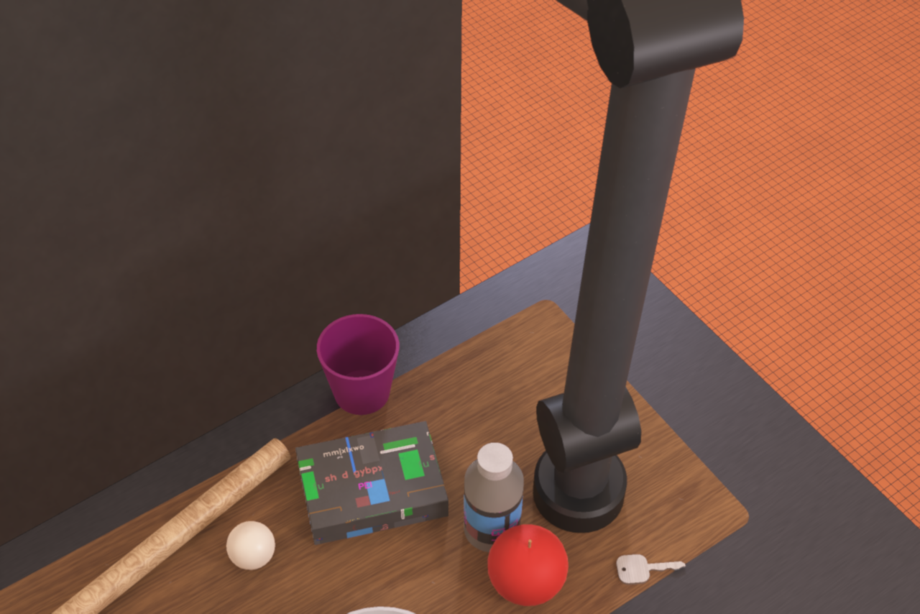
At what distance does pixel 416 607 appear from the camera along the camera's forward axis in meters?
1.199

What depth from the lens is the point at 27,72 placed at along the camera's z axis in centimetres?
124.9

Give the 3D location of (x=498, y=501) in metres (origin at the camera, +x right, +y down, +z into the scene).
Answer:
(0.033, 0.168, 1.167)

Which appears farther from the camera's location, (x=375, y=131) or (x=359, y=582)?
(x=375, y=131)

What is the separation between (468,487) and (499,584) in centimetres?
8.7

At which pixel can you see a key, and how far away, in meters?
[640, 569], 1.219 meters

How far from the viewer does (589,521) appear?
4.023ft

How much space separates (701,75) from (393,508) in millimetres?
1868

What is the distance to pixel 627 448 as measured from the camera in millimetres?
1170

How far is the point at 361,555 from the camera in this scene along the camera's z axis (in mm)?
1231

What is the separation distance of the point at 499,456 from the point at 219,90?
51.7cm

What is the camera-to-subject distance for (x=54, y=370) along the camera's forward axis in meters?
1.539

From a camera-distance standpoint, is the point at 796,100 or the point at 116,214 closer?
the point at 116,214

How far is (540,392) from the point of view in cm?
134.5

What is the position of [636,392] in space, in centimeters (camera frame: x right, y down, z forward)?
(17.5, 8.5, 134.6)

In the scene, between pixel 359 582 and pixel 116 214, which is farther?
pixel 116 214

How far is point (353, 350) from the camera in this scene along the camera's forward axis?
1337mm

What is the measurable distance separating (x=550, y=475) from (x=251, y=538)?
0.905 ft

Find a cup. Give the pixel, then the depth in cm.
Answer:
[359, 358], 134.5 cm
